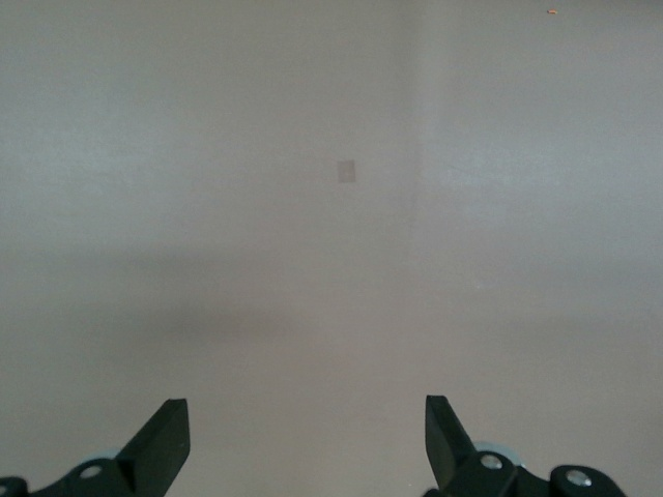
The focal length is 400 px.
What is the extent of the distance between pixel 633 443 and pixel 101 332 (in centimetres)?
79.5

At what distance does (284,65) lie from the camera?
1.671 ft

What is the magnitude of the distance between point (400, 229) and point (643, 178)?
1.104ft

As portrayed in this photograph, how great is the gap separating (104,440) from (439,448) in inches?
24.51

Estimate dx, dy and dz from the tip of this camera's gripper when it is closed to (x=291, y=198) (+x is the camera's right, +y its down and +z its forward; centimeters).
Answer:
(-4.7, -13.5, 37.1)

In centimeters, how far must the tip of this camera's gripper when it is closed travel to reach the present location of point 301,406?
44.7

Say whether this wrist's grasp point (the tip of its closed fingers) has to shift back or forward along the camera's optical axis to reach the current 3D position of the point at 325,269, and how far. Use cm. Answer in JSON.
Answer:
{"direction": "forward", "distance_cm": 38.6}

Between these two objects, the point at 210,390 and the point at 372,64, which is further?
the point at 210,390

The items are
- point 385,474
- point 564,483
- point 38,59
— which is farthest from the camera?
point 385,474

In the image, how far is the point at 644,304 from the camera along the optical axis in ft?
1.853

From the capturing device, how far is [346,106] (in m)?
0.518

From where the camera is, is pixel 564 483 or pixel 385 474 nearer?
pixel 564 483

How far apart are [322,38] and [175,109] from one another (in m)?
0.209

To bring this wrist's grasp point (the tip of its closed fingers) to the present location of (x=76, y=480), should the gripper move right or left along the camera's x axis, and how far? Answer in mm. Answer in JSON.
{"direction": "left", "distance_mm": 54}

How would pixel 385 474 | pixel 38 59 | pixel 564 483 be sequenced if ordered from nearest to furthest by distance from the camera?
pixel 564 483 → pixel 38 59 → pixel 385 474

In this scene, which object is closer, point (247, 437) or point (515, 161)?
point (515, 161)

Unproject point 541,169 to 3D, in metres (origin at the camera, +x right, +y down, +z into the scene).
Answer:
(0.277, -0.112, 0.534)

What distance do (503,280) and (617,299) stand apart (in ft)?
0.552

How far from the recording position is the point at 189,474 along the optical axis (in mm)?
592

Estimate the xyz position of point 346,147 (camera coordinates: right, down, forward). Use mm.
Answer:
(15, -138, 526)

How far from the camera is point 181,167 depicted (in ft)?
1.726

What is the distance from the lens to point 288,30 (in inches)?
19.79

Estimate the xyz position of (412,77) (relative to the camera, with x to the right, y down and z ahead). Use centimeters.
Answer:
(10.0, -22.6, 51.4)

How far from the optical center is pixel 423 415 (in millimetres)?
585

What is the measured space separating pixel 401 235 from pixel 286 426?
0.322 meters

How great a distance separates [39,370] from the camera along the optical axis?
56.4 cm

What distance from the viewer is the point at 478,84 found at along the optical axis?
1.695 feet
